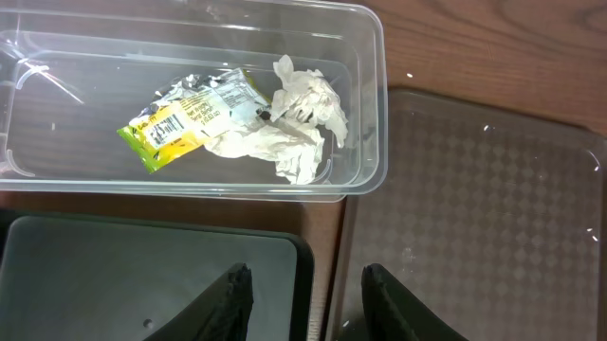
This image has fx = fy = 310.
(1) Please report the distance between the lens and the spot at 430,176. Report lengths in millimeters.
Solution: It's 314 millimeters away.
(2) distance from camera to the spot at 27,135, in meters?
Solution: Somewhere near 0.273 meters.
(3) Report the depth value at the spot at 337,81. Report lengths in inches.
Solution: It's roughly 11.2 inches from the lens.
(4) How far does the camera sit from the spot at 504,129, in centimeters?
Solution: Roughly 33.0 centimeters from the viewpoint.
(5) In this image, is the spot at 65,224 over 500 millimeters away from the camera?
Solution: No.
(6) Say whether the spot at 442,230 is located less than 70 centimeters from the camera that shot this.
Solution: Yes.
